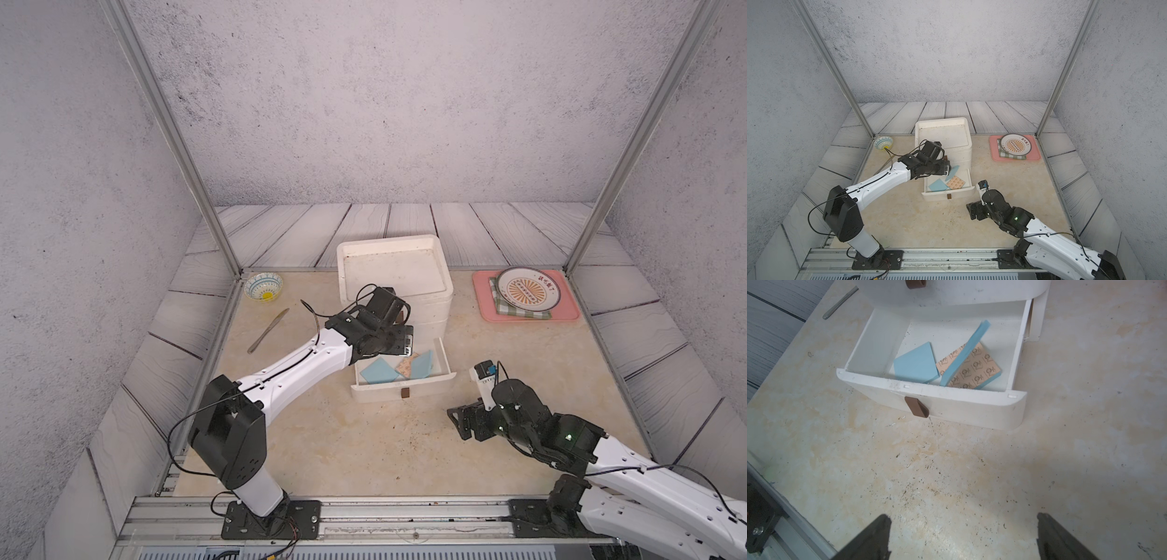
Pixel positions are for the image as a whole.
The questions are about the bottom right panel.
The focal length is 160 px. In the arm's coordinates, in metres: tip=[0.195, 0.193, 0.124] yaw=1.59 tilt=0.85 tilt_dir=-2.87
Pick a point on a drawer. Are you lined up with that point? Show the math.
Drawer: at (962, 407)
Spot straight below the gripper: (991, 499)
Gap right in the picture ≈ -0.021 m
Gap up in the picture ≈ 0.092 m
Picture right, in the arm's axes = (cos(yaw), sin(yaw)) = (cos(1.59), sin(1.59)) = (-0.019, 1.000)
Picture up, in the arm's axes = (-sin(yaw), cos(yaw)) = (-1.000, -0.019)
Move = gap right * picture right + gap up * picture up = -0.021 * (-0.019, 1.000) + 0.092 * (-1.000, -0.019) = (-0.092, -0.023) m
New position = tip + move = (0.195, 0.193) + (-0.092, -0.023) = (0.103, 0.170) m
Distance to move = sqrt((-0.092)^2 + (-0.023)^2) = 0.095 m
Lined up (within 0.02 m)? 0.095 >= 0.02, so no
